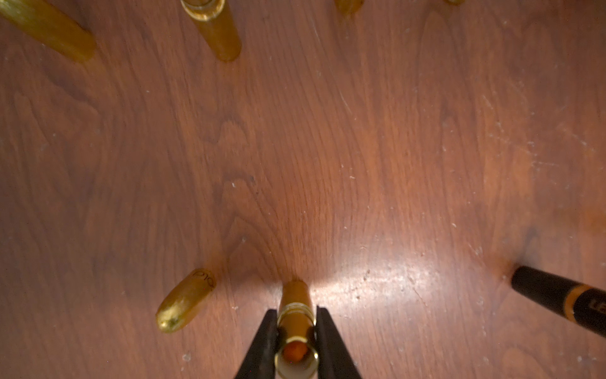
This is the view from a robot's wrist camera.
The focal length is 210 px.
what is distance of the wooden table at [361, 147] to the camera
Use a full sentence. The wooden table at [361, 147] has a depth from the camera of 0.135 m.
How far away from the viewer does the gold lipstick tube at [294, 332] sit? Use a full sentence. The gold lipstick tube at [294, 332] has a depth from the camera of 0.075 m.
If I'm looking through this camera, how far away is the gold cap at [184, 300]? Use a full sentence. The gold cap at [184, 300] is at a depth of 0.107 m.
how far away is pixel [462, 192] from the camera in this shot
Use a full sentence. As far as I can tell, pixel [462, 192] is 0.139 m from the camera.
